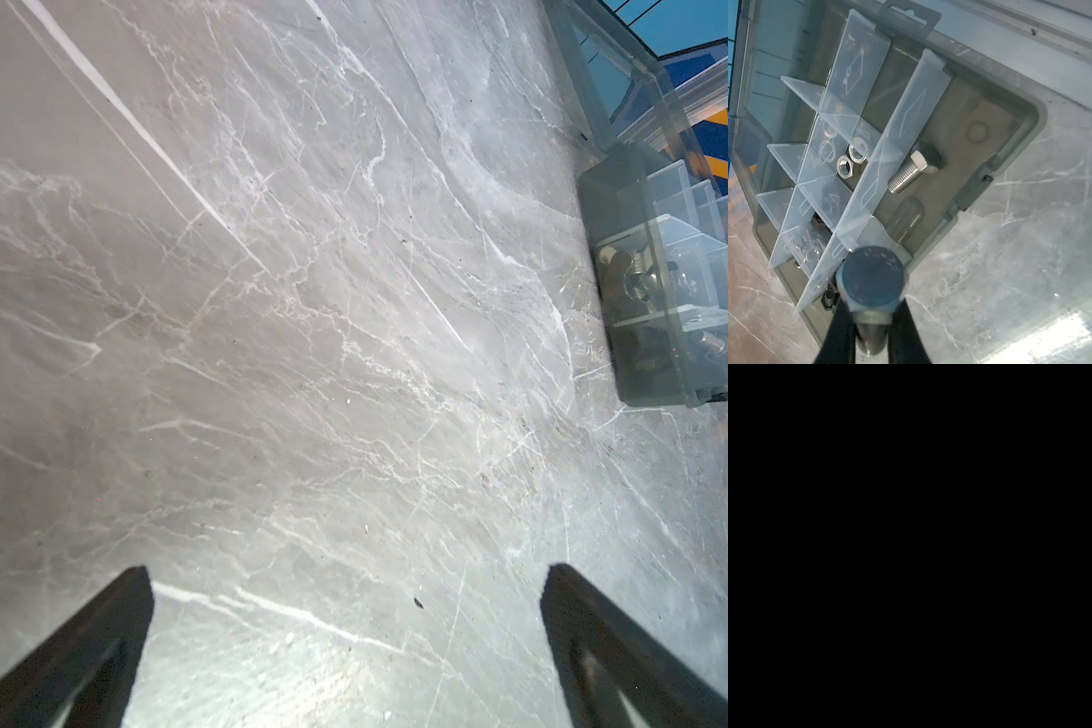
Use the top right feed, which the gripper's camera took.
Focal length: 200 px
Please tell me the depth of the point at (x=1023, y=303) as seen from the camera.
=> ~17.3 centimetres.
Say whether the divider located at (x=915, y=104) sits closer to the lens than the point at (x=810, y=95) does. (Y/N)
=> Y.
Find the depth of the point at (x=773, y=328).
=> ~39.2 centimetres.
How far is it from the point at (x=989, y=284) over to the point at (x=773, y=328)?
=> ~46.1 centimetres.
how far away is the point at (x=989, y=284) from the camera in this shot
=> ~18.2 centimetres.
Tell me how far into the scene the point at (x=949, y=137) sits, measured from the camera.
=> ~17.3 centimetres.
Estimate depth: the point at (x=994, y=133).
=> ~15.9 centimetres.
